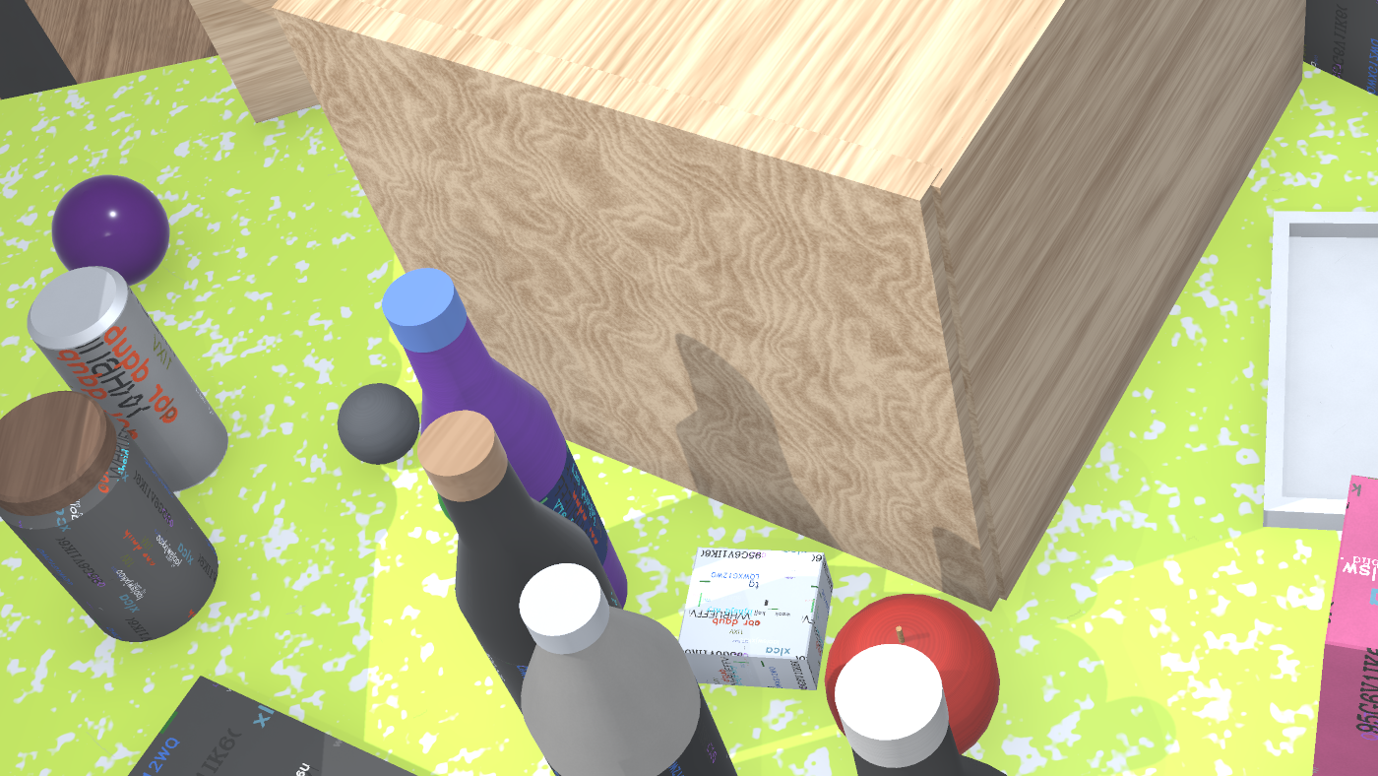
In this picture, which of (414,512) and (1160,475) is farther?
(414,512)

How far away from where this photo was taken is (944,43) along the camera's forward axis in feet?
2.328

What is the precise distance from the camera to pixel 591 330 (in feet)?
2.892

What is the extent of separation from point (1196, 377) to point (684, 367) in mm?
263

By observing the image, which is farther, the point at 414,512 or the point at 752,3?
the point at 414,512

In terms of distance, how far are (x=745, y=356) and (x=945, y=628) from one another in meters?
0.143

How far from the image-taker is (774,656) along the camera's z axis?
0.857 meters

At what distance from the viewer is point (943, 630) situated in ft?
2.641

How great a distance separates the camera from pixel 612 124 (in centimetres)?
73.4

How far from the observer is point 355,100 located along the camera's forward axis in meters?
0.833

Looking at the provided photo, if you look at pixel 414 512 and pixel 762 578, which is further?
pixel 414 512

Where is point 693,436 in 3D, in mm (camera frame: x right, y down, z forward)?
(2, 23, 910)

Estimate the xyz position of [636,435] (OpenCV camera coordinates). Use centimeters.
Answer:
(-2.6, 2.4, 94.5)

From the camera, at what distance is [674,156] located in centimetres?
72.8

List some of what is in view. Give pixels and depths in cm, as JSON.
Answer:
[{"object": "ball", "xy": [378, 423], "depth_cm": 98.1}]

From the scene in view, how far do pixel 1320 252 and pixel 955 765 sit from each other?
1.661 ft

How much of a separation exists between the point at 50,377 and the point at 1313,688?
713 millimetres

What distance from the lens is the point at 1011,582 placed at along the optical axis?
881 mm
